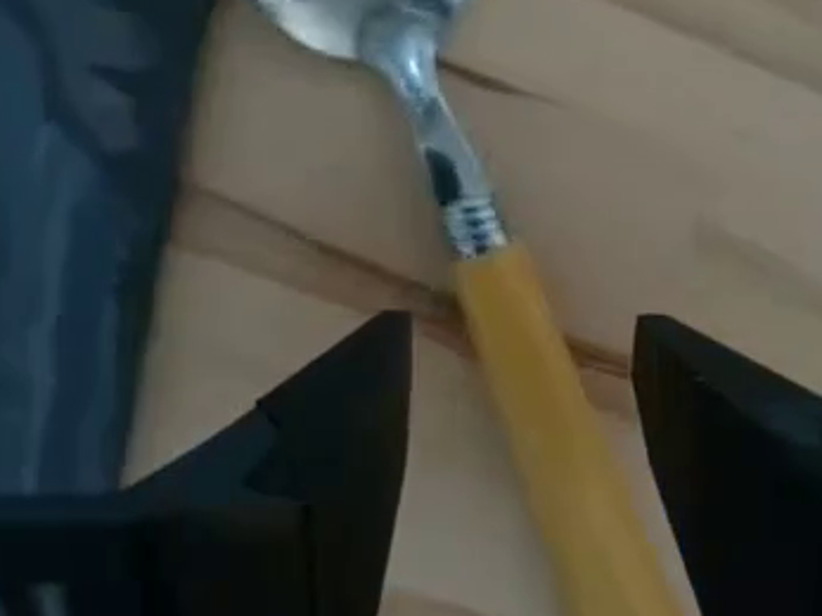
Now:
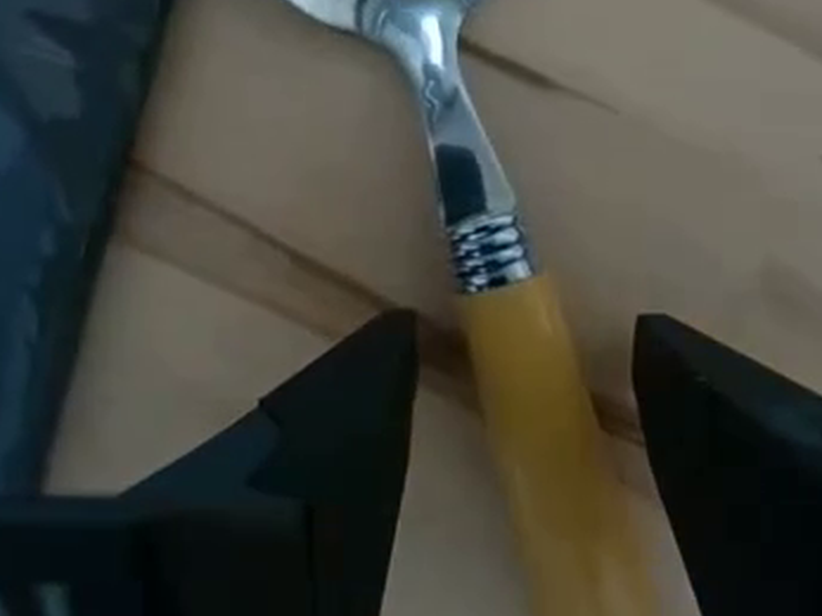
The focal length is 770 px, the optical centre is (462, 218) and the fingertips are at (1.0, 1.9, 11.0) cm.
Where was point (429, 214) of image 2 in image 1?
[424, 201]
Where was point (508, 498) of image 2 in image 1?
[509, 447]
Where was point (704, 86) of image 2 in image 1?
[636, 81]
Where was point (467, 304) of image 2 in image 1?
[459, 269]
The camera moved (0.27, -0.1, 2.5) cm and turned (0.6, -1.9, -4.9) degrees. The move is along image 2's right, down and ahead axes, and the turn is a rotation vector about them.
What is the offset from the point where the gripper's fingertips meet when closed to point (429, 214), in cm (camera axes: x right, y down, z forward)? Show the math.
Match in image 1: (424, 201)
Lens distortion: small
With the camera's turn undone = (424, 201) rotated by (-0.6, 1.9, 4.9) degrees = (451, 207)
Disparity in x = 451 - 429 = 22 px
Pixels from centre = 451 - 462 = -11 px
Depth = (focal length × move right - pixels from centre × move ahead) / disparity = (770 × 0.27 - (-11) × 2.5) / 22 = (207.9 - (-27.5)) / 22 = 235.4 / 22 = 10.7 cm
Right of the camera = (x - centre x) × depth / focal length = (429 - 462) × 10.7 / 770 = -0.5 cm
Down from the camera = (y - centre y) × depth / focal length = (214 - 218) × 10.7 / 770 = -0.1 cm
From the fingertips = (right, down, depth) - fingertips = (-0.5, -0.1, 10.7) - (1.0, 1.9, 11.0) = (-1.5, -2.0, -0.3) cm
Between the fingers? no
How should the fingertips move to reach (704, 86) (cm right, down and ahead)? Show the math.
Match in image 1: (636, 81)
Lens distortion: small
With the camera's turn undone = (636, 81) rotated by (-0.6, 1.9, 4.9) degrees = (674, 105)
Disparity in x = 674 - 704 = -30 px
Pixels from centre = 674 - 462 = 212 px
Depth = (focal length × move right - pixels from centre × move ahead) / disparity = (770 × 0.27 - 212 × 2.5) / (-30) = (207.9 - 530) / (-30) = -322.1 / (-30) = 10.7 cm
Right of the camera = (x - centre x) × depth / focal length = (704 - 462) × 10.7 / 770 = 3.4 cm
Down from the camera = (y - centre y) × depth / focal length = (86 - 218) × 10.7 / 770 = -1.8 cm
From the fingertips = (right, down, depth) - fingertips = (3.4, -1.8, 10.7) - (1.0, 1.9, 11.0) = (2.4, -3.7, -0.3) cm
Between the fingers? no
